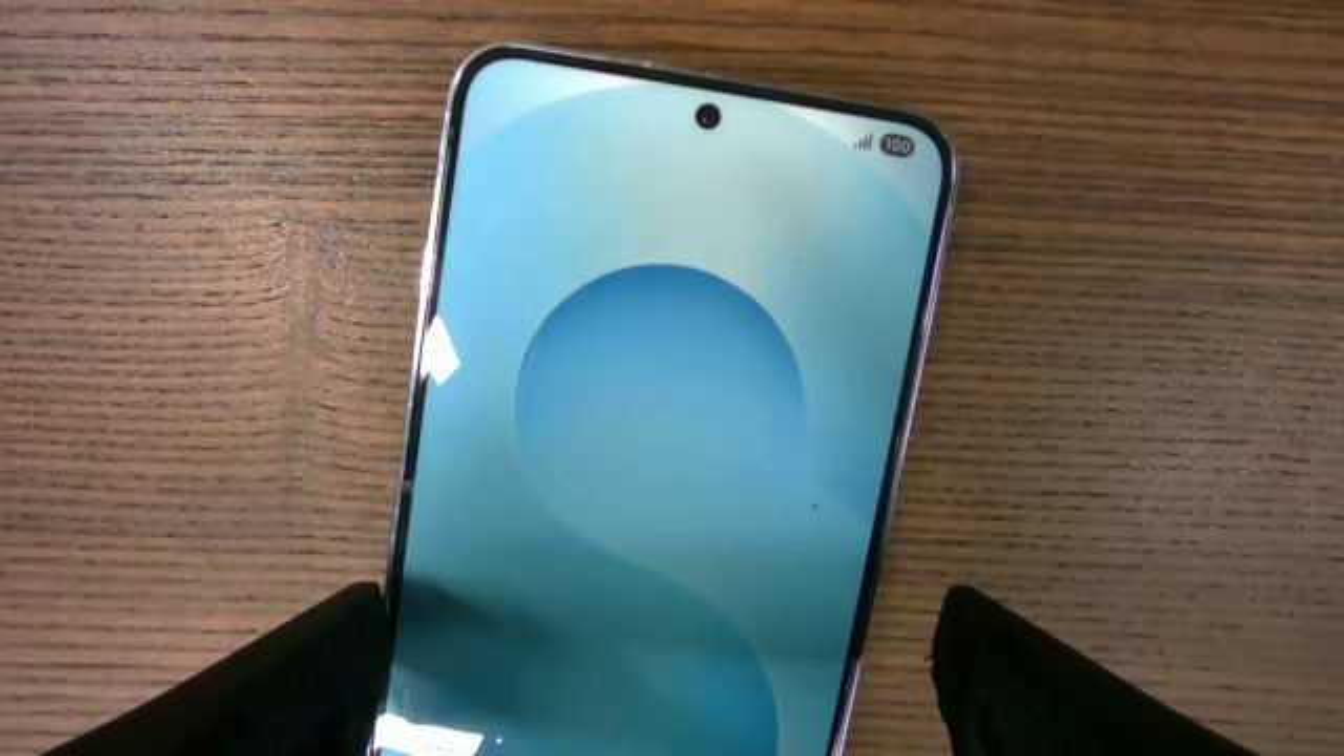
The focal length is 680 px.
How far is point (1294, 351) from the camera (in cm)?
10.7
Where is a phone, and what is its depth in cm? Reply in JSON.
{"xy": [687, 227], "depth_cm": 9.4}
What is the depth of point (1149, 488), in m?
0.108
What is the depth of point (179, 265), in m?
0.100
